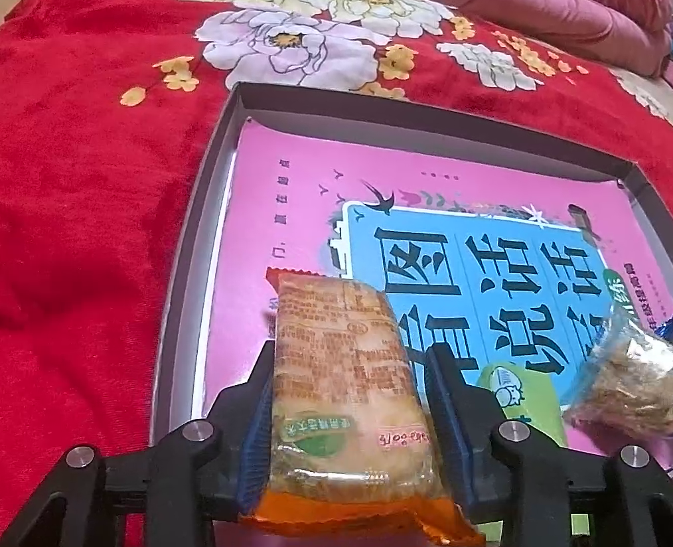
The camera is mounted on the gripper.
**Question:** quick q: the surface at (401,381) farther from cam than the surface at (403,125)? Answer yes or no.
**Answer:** No

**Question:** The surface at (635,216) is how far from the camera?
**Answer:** ~24.7 cm

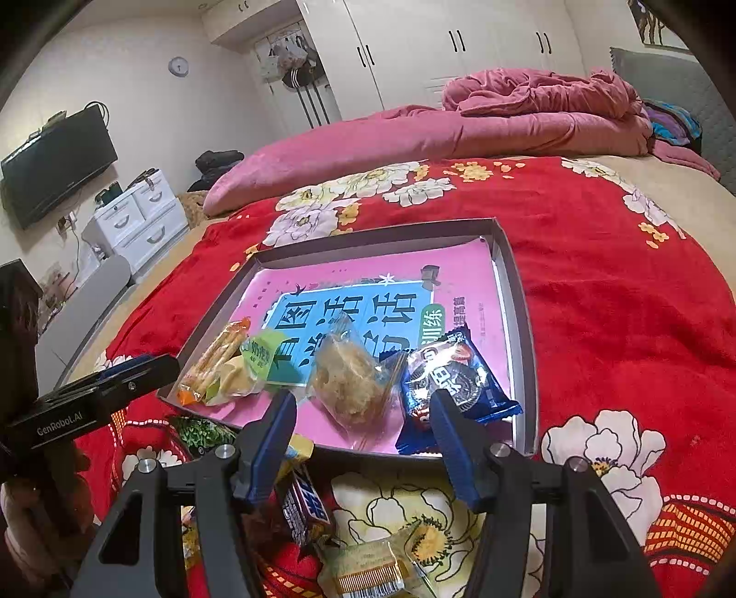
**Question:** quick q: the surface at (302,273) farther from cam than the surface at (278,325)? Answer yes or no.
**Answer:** Yes

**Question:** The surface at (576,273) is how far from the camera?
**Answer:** ~19.1 cm

